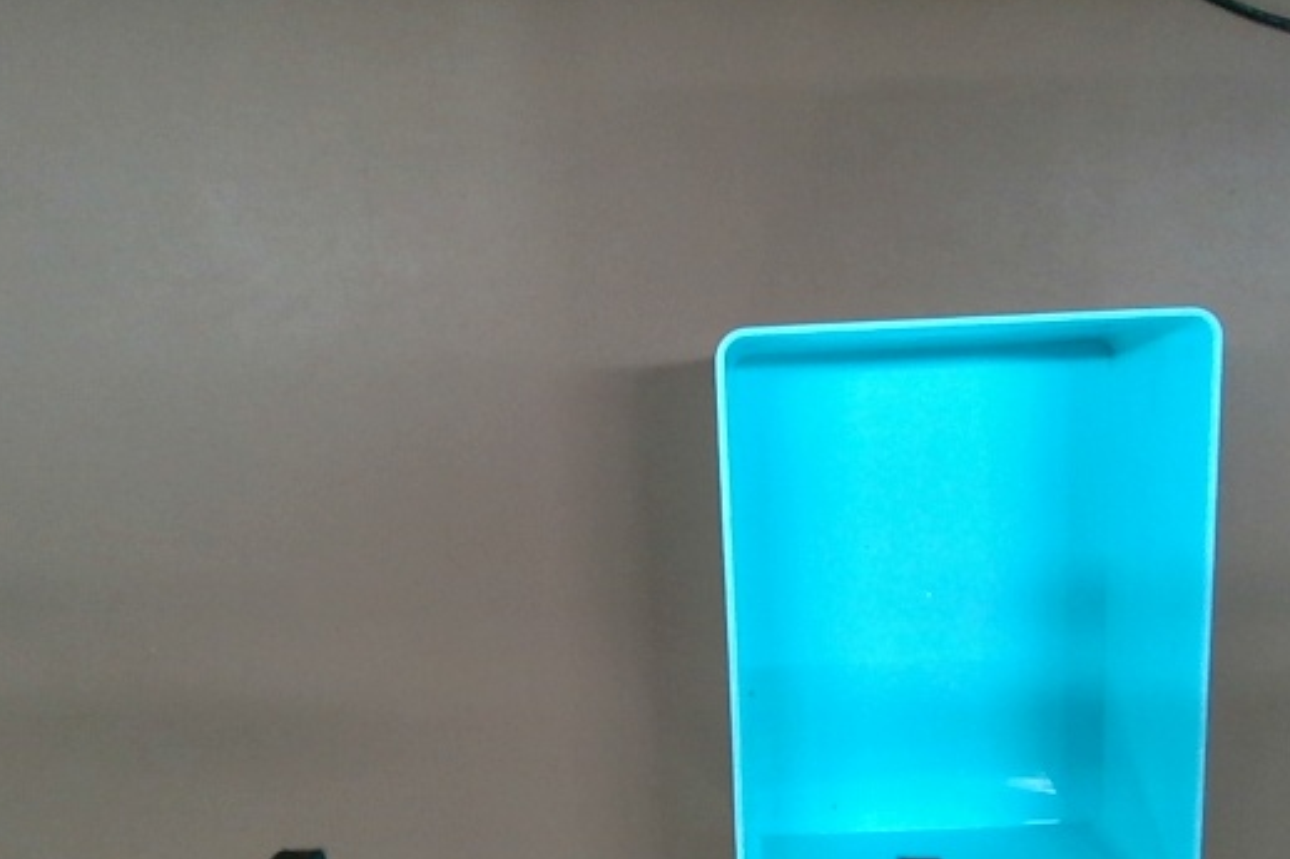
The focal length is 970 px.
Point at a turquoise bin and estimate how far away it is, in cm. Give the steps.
Pixel: (967, 504)
Opposite edges: (731, 634), (1209, 617)
Apparent size = sqrt((1209 - 731)**2 + (634 - 617)**2) = 478 px
Actual size ~ 25.8 cm
Distance = focal length * actual size / apparent size = 970 * 25.8 / 478 = 52.4 cm
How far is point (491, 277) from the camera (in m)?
0.557
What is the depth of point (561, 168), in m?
0.546
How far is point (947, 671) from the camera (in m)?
0.587
